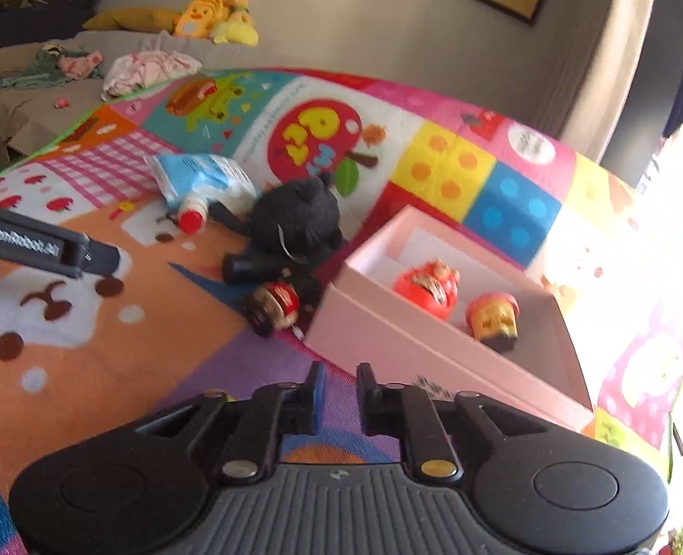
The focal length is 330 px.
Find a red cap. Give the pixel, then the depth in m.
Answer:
(192, 222), 0.272 m

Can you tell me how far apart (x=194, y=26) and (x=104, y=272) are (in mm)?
1503

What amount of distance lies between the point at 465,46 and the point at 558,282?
103.1cm

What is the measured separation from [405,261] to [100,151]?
0.45 metres

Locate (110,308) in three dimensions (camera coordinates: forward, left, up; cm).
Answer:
(18.1, 15.0, -1.9)

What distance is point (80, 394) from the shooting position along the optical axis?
5.02 inches

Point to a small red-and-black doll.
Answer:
[276,303]

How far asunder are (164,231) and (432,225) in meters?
0.27

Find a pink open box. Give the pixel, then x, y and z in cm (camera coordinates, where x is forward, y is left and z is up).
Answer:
(430,346), at (18.5, -5.1, -3.9)

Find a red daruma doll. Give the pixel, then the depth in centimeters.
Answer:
(425, 285), 26.7 centimeters

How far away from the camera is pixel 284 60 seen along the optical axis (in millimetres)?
983

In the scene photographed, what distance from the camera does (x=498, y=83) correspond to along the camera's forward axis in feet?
3.13

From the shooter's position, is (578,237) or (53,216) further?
(578,237)

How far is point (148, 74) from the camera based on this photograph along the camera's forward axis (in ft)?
2.69

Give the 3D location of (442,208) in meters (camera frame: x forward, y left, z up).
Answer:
(0.375, -0.118, 0.081)

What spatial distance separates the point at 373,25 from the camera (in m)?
1.00

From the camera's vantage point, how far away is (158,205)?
11.81 inches

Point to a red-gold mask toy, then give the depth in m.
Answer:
[492, 319], 0.285 m

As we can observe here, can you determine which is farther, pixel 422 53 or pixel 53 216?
pixel 422 53

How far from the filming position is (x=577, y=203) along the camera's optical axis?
33.9cm

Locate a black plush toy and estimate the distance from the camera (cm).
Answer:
[297, 222], 26.9 cm

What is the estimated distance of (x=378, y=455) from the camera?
0.569 ft

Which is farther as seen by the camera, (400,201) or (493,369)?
(400,201)
